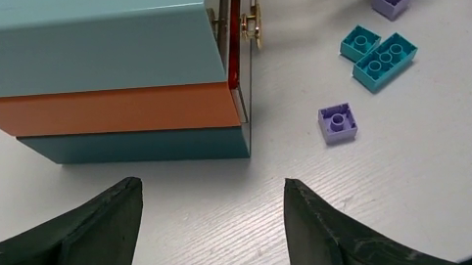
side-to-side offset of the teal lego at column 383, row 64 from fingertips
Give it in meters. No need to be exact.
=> right: 0.18
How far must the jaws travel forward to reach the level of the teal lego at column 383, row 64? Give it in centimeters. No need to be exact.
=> 25
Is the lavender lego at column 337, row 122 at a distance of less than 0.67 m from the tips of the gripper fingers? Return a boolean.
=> True
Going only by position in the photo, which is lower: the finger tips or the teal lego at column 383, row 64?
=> The finger tips
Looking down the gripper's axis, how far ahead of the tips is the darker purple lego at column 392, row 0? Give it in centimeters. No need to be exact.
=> 33
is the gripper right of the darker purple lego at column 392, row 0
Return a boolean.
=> False
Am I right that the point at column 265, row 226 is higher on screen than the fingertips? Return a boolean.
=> False
